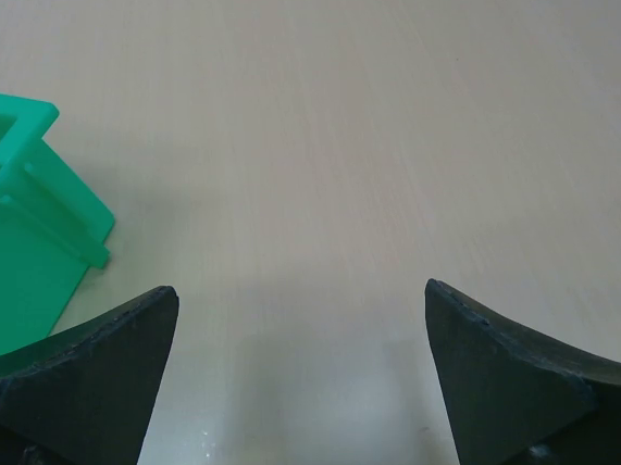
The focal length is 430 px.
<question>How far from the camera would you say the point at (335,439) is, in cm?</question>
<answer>17.1</answer>
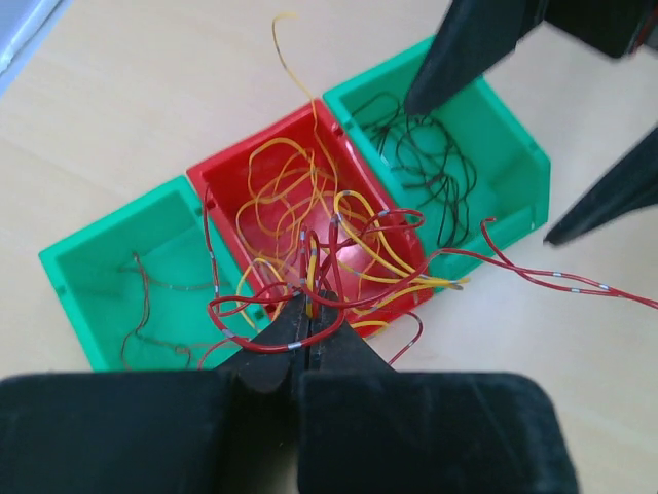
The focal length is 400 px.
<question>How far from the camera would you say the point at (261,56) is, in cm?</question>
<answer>41.5</answer>
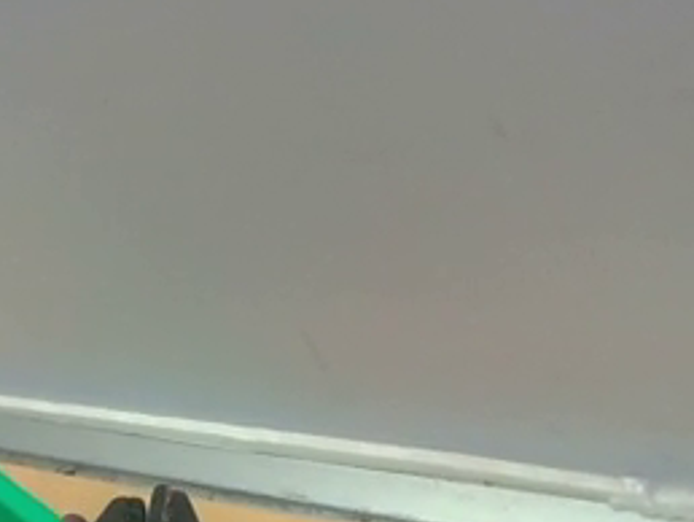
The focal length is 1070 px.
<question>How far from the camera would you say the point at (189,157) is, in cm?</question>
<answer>33.4</answer>
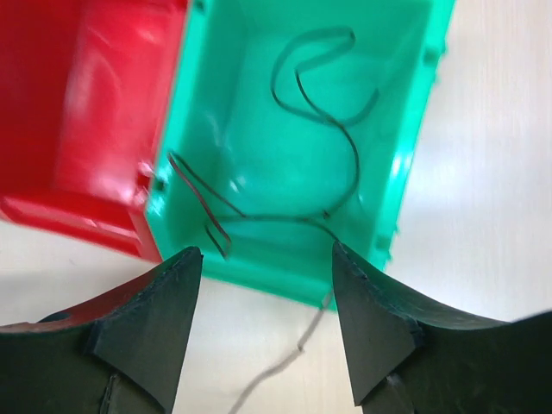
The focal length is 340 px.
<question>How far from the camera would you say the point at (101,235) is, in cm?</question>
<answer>21.7</answer>
